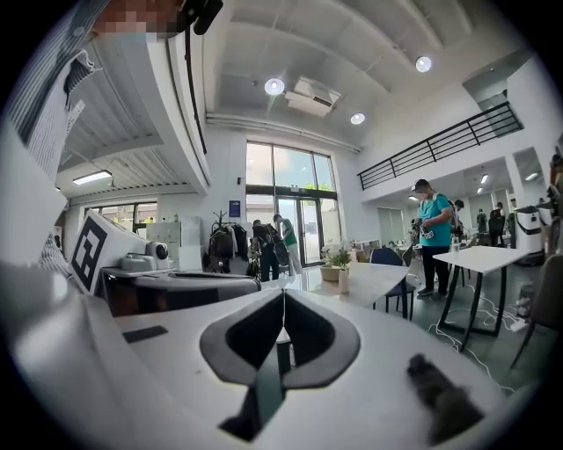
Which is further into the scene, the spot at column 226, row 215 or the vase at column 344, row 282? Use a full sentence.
Of the pair the spot at column 226, row 215 and the vase at column 344, row 282, the one farther out is the spot at column 226, row 215.
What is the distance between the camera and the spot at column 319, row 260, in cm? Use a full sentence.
In camera coordinates, the spot at column 319, row 260 has a depth of 440.1 cm.
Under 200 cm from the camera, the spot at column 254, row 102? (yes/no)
no
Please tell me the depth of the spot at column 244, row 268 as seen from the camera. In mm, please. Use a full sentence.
From the viewpoint of this photo, the spot at column 244, row 268 is 3245 mm away.
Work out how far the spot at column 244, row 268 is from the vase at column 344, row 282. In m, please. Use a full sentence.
The 3D distance between the spot at column 244, row 268 and the vase at column 344, row 282 comes to 3.063 m.
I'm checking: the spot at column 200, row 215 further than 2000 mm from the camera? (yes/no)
yes
